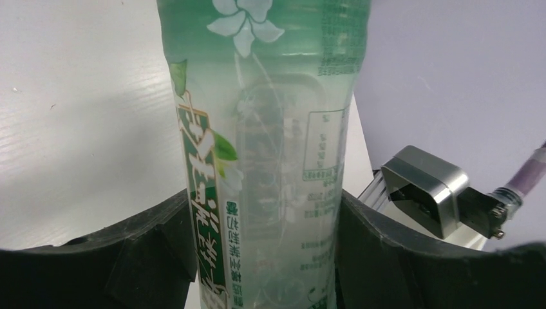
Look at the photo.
Taking 5 centimeters as the threshold, is the point at <310, 18> beyond it from the camera? Yes or no?
=> Yes.
please estimate depth for the point at <517, 21>
=> 43.4 centimeters.
dist the point at <517, 21> to the point at <192, 271>?
=> 58.3 centimeters.
Estimate the real-world distance between the point at <50, 211> and the point at <310, 18>.
=> 24.6 centimeters.
How far off is the point at <192, 271> from whoever took this picture?
=> 12.0 centimeters.
Can you tell how far the point at <192, 140> is from the camera?
=> 8.7 centimeters.
